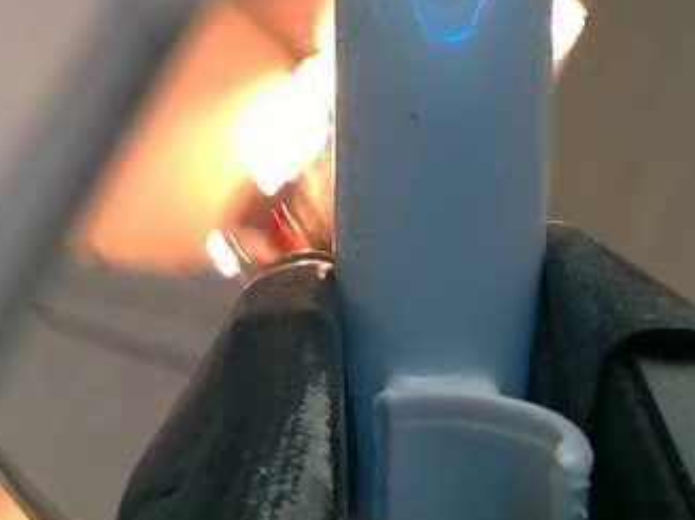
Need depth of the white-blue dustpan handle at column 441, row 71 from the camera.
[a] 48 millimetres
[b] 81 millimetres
[b] 81 millimetres
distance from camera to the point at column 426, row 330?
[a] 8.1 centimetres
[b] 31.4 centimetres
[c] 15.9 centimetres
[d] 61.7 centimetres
[a] 8.1 centimetres
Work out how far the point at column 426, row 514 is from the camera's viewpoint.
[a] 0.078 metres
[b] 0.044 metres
[a] 0.078 metres
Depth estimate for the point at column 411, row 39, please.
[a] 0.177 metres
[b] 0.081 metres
[b] 0.081 metres
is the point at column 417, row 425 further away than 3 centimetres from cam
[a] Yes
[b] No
[a] Yes
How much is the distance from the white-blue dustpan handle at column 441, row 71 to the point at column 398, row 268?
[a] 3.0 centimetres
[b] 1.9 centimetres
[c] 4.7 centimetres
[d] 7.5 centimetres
[b] 1.9 centimetres
